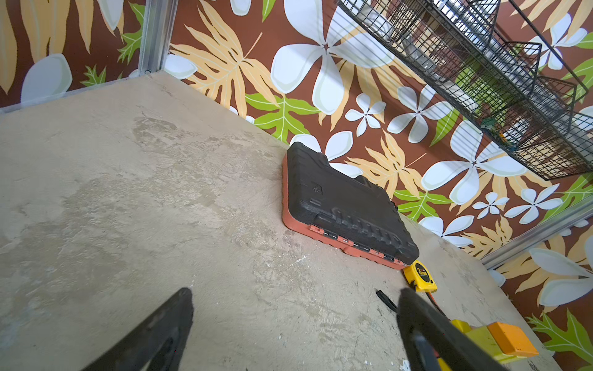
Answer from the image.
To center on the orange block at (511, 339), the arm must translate right.
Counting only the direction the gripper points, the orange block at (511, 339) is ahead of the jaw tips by 3.1 inches.
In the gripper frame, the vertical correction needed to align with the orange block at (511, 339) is 7.1 inches down.
